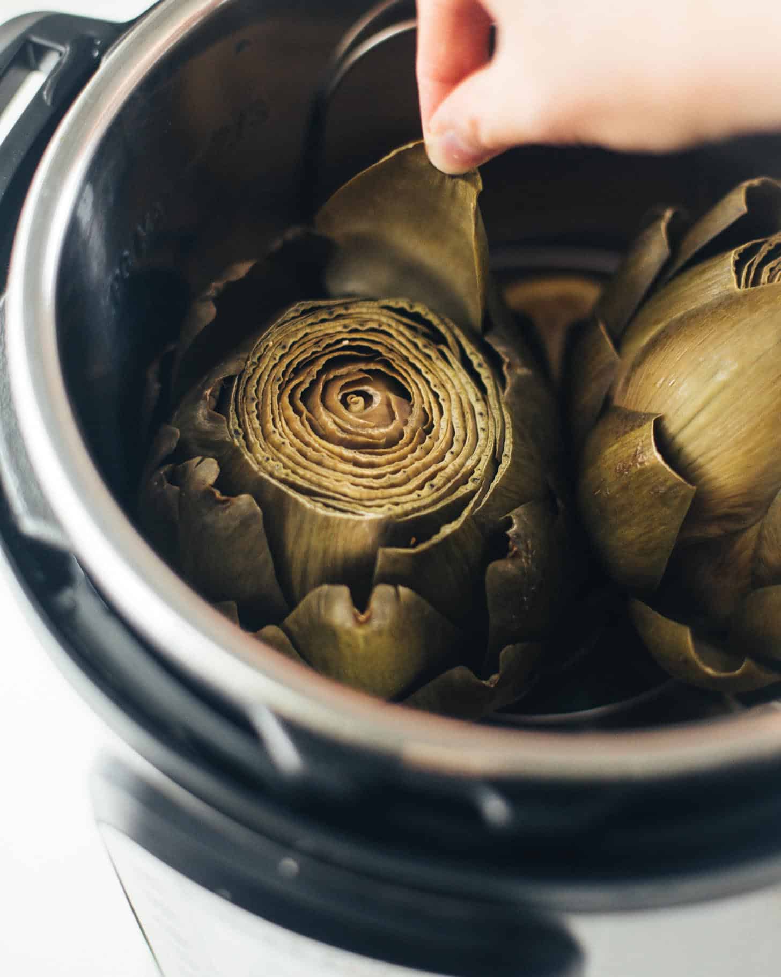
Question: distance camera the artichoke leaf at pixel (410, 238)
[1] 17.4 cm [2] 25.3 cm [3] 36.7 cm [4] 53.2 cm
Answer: 3

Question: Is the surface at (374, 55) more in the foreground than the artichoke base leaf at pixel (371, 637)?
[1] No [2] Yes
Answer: 1

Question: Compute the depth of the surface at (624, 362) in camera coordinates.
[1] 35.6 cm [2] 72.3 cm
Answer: 1

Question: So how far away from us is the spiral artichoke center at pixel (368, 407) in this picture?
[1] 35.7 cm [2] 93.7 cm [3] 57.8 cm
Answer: 1

